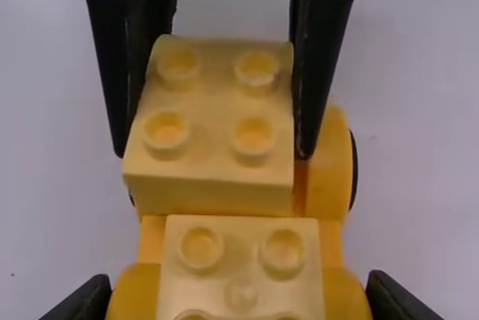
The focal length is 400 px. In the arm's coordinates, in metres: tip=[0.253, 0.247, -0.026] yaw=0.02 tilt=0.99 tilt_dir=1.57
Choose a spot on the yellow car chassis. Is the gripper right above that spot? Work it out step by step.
Yellow car chassis: pixel (328, 172)
Going straight down, the gripper lands at: (240, 296)
Error right in the image ≈ 0.022 m
Error up in the image ≈ 0.027 m
Image right, in the arm's axes = (cos(yaw), sin(yaw)) = (cos(0.02), sin(0.02)) = (1.000, 0.020)
Image up, in the arm's axes = (-sin(yaw), cos(yaw)) = (-0.020, 1.000)
Move = error right × image right + error up × image up = 0.022 × (1.000, 0.020) + 0.027 × (-0.020, 1.000) = (0.021, 0.027) m
Goal = tip + move = (0.253, 0.247) + (0.021, 0.027) = (0.274, 0.274) m
Distance to move = √(0.021² + 0.027²) = 0.034 m
Lined up (within 0.02 m)? 0.034 ≥ 0.02, so no
